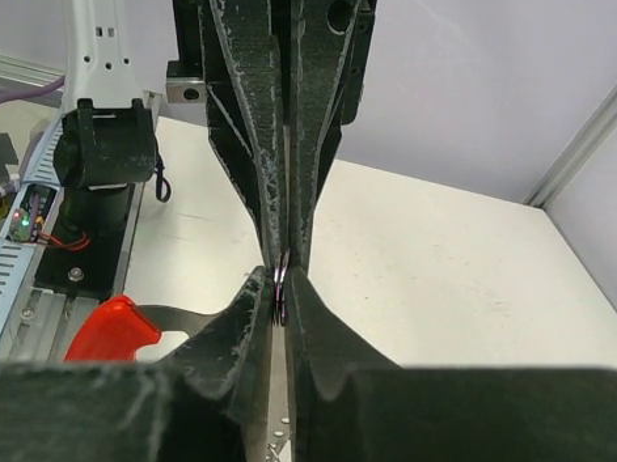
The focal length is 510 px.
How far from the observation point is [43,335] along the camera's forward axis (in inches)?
16.74

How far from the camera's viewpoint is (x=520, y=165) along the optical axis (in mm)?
949

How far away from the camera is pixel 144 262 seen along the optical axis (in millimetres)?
523

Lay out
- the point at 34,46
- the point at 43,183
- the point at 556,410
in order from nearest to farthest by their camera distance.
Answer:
the point at 556,410 < the point at 43,183 < the point at 34,46

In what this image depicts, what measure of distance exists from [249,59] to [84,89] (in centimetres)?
33.7

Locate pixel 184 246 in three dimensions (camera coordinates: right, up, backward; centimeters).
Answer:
(-13.8, -1.7, -55.9)

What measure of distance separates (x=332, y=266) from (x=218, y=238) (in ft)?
0.466

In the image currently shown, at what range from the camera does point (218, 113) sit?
183mm

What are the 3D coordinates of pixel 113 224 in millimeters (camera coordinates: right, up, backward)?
(-201, 7, -515)

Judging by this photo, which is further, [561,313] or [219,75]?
[561,313]

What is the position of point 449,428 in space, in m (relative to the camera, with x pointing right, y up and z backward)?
(0.009, -0.012, -0.033)

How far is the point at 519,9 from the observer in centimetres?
74.9

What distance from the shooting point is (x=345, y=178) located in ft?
2.583

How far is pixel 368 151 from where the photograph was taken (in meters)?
0.889

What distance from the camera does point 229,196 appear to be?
65.2 centimetres

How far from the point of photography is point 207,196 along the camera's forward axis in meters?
0.637

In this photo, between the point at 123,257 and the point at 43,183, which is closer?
the point at 123,257

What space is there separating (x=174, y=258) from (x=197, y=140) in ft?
0.788

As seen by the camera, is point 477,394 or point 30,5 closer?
point 477,394

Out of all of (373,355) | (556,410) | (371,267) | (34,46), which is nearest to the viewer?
(556,410)

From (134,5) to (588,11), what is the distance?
662 millimetres

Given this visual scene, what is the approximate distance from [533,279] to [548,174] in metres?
0.290

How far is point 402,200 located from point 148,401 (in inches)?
30.80
